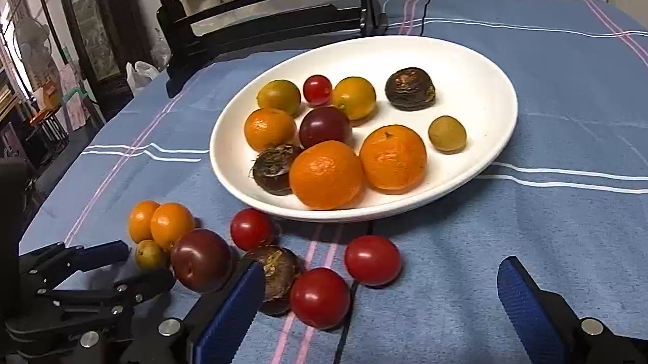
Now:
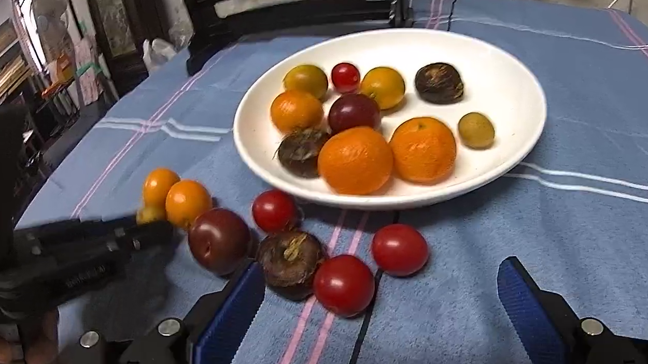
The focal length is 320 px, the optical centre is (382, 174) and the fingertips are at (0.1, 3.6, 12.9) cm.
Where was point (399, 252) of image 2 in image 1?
[371, 263]
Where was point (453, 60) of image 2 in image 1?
[424, 64]
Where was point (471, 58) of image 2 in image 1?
[442, 61]
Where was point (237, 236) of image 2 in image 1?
[218, 256]
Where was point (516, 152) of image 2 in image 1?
[488, 153]
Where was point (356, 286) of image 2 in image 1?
[330, 298]
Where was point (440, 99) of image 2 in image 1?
[411, 105]
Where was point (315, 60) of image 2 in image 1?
[288, 74]
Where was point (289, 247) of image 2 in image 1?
[266, 263]
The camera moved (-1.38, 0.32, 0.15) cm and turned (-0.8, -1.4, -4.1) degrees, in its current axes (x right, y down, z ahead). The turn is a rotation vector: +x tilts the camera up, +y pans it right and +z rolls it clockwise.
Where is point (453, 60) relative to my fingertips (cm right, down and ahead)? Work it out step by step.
Match in image 1: (424, 64)
Lens distortion: too large to triangulate
Depth by eye ≈ 31.3 cm
Right of the camera ≈ 7.5 cm
Down from the camera ≈ -11.9 cm
From the fingertips = (right, down, depth) − fingertips = (7.5, -11.9, 31.3) − (0.1, 3.6, 12.9) = (7.4, -15.5, 18.4) cm
Between the fingers? no
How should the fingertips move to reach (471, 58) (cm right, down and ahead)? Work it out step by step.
Match in image 1: (442, 61)
Lens distortion: too large to triangulate
Depth by eye ≈ 30.1 cm
Right of the camera ≈ 9.1 cm
Down from the camera ≈ -11.7 cm
From the fingertips = (right, down, depth) − fingertips = (9.1, -11.7, 30.1) − (0.1, 3.6, 12.9) = (9.0, -15.3, 17.2) cm
Between the fingers? no
